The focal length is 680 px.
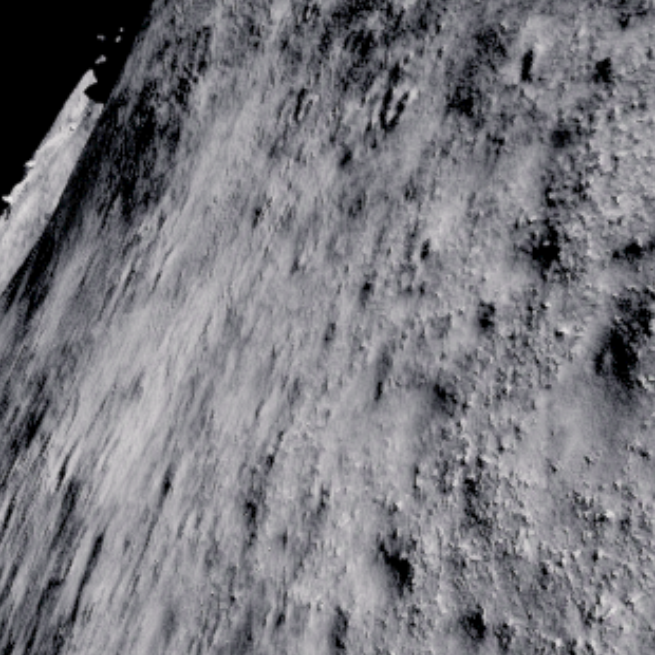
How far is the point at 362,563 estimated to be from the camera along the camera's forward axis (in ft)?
24.4

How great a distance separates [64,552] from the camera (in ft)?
56.8

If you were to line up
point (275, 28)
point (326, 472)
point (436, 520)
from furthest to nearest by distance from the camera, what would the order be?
1. point (275, 28)
2. point (326, 472)
3. point (436, 520)

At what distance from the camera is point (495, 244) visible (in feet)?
30.1

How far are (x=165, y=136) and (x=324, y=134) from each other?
26433 millimetres

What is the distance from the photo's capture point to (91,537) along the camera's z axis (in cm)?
1621

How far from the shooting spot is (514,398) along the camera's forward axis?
6.97m

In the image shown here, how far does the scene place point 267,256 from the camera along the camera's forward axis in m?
17.8

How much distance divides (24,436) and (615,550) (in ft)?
103

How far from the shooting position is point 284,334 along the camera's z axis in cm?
1371

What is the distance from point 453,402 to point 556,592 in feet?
10.0

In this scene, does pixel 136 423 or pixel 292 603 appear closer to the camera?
pixel 292 603

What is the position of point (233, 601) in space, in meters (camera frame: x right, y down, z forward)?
(-1.29, 3.84, 9.32)

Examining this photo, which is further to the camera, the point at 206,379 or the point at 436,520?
the point at 206,379

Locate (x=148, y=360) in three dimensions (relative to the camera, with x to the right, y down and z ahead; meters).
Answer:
(-5.16, 1.17, 21.62)

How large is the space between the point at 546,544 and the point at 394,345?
4.73 m

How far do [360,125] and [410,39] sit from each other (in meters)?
2.72

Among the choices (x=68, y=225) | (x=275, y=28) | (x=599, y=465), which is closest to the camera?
(x=599, y=465)

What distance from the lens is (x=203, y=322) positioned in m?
19.0

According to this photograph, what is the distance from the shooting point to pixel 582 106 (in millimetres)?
9433

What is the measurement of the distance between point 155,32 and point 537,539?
214 ft

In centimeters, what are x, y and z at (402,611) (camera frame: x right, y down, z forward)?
(75, 287, 645)

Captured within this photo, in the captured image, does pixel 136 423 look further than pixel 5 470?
No
